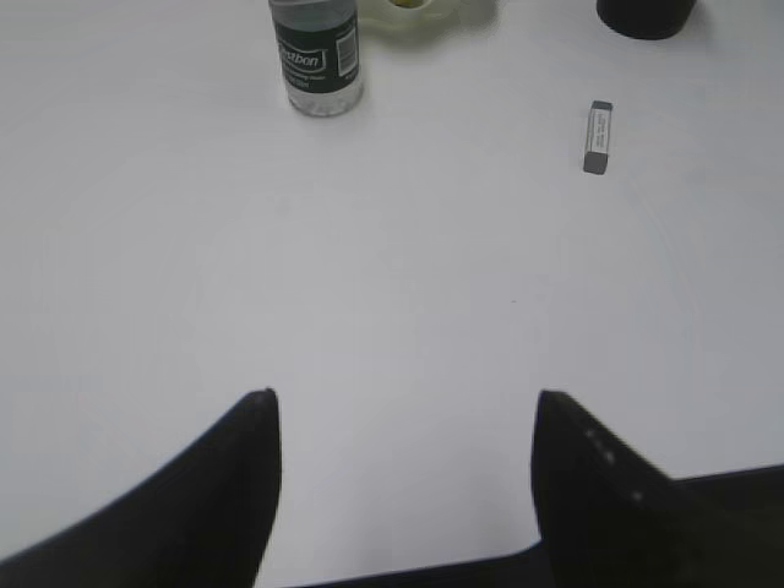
Q: Which way along the left-right axis of the frame is the eraser from the hand?
A: right
Q: The bottle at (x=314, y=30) is where the eraser has to end up. Which way does it move, left or right?
A: left
Q: To steer the gripper toward the bottle, which vertical direction in the image is correct?
A: up
Q: To get to the bottle, does the eraser need to travel up or down in the frame?
A: up
